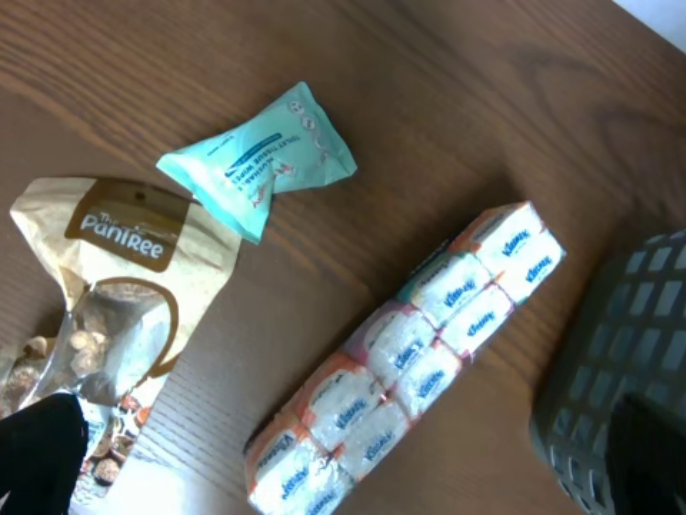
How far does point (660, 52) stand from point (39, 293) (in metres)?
0.58

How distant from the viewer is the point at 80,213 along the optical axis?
0.962 ft

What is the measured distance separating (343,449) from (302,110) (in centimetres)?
23.7

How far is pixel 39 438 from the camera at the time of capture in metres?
0.08

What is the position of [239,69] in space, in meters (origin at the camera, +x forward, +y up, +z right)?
(0.363, 0.149, -0.083)

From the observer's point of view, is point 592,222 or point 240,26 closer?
point 240,26

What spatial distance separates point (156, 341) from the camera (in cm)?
32.8

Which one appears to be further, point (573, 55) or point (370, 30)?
point (573, 55)

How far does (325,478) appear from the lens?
292 millimetres

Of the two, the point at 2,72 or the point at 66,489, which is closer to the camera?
the point at 66,489

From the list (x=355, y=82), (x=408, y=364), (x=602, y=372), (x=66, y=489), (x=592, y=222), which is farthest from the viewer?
(x=592, y=222)

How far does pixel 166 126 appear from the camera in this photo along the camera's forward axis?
1.141ft

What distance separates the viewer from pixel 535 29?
0.42 meters

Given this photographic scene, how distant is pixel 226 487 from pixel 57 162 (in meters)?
0.28

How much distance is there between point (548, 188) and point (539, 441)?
8.44 inches

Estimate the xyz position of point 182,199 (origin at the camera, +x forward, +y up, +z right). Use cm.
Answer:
(34.5, 4.4, -12.3)

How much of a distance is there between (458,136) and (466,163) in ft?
0.08

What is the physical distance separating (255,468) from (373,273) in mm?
170

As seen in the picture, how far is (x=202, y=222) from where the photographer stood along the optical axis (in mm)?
341

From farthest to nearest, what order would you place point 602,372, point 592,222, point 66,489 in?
point 592,222, point 602,372, point 66,489

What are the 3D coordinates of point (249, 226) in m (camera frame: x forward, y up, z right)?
(0.330, 0.022, -0.068)

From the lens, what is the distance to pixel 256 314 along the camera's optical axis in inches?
14.10

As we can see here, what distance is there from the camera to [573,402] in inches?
14.04
